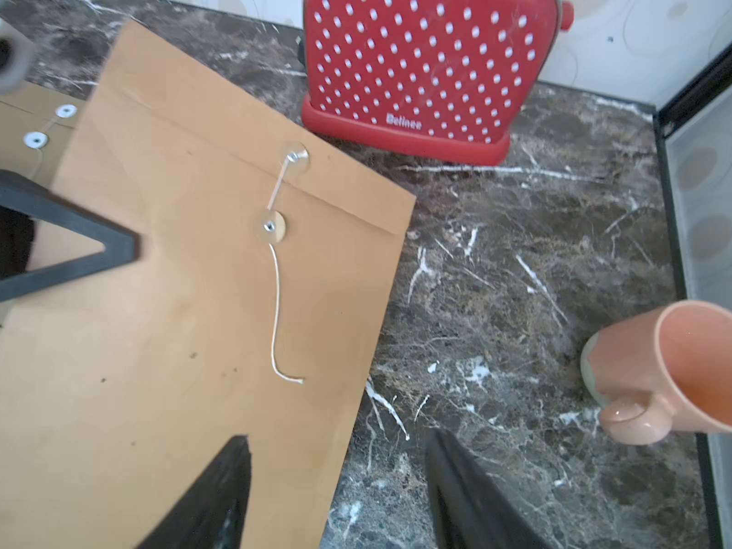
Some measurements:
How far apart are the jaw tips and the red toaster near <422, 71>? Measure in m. 0.345m
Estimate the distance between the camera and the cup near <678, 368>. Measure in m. 0.267m
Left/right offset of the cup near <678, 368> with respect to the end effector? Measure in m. 0.293m right
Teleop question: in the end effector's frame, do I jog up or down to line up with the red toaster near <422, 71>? up
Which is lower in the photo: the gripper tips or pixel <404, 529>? pixel <404, 529>
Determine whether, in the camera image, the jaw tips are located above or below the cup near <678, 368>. below
